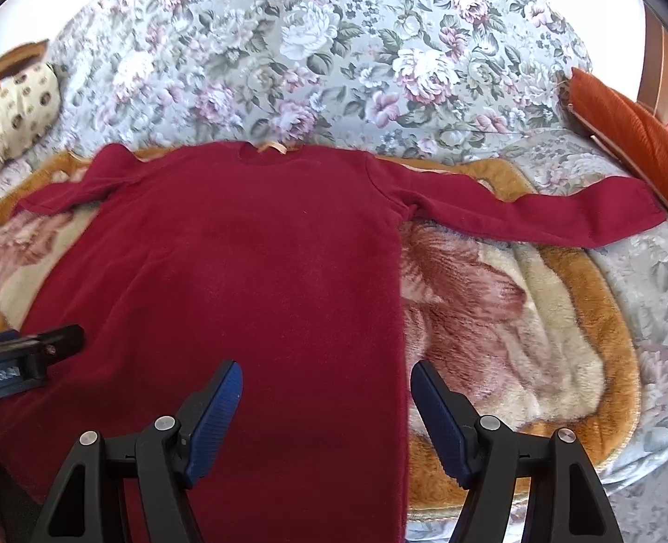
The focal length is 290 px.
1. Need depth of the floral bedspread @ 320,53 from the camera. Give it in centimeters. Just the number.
40.3
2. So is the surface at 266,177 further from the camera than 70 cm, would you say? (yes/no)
no
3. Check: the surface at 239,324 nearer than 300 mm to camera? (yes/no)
yes
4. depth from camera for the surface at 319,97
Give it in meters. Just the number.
0.428
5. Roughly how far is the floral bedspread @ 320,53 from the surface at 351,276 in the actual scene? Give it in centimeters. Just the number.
43.9
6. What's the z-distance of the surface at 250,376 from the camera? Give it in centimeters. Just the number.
15.3
